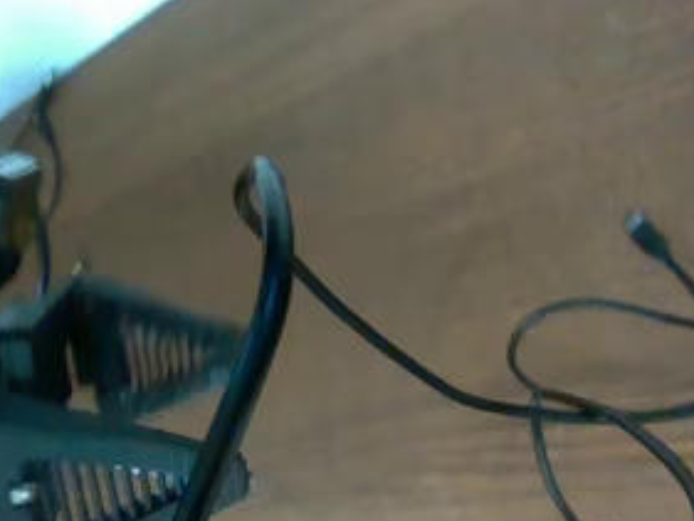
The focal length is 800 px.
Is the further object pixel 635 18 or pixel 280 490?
pixel 280 490

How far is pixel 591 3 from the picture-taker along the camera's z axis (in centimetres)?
46.2

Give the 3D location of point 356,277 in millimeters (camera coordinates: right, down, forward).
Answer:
(3, 11, 510)

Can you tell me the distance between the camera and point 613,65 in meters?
0.448

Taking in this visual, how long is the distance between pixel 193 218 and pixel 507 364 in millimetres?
268

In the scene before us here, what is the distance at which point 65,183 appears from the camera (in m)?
0.712

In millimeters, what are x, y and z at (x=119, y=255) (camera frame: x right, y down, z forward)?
(-190, -4, 647)

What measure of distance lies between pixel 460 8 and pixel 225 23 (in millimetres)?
203

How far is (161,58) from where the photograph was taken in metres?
0.664

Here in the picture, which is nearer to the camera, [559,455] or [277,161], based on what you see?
[559,455]

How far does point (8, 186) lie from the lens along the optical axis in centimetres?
23.2

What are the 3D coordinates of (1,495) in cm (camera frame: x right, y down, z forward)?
(-9.3, 6.4, 20.3)

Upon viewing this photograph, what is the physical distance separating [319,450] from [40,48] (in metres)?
0.463

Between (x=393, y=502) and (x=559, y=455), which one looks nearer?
(x=559, y=455)

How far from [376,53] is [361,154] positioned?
6.8 centimetres

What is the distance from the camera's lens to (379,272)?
19.75 inches

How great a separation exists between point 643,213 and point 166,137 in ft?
1.201

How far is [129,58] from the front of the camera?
68.9 cm

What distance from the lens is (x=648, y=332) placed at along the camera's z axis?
41.2 centimetres

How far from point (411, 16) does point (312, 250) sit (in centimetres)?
16.0

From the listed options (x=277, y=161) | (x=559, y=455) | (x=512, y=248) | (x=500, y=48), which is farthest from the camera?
(x=277, y=161)

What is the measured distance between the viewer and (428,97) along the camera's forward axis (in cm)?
50.8

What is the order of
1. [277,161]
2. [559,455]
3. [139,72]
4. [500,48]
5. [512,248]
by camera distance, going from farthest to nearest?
[139,72]
[277,161]
[500,48]
[512,248]
[559,455]
